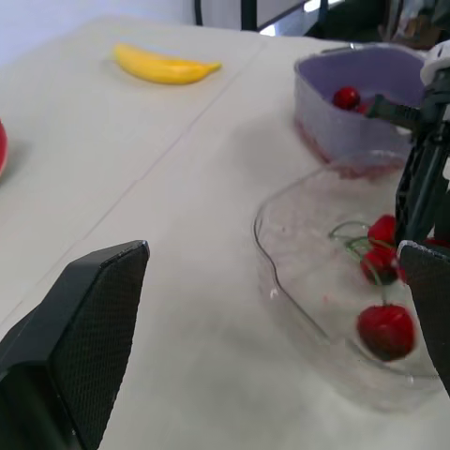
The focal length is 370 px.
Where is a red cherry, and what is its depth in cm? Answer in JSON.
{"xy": [384, 327], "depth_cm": 24.6}
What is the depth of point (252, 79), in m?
0.554
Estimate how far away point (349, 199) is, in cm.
35.6
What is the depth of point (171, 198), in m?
0.370
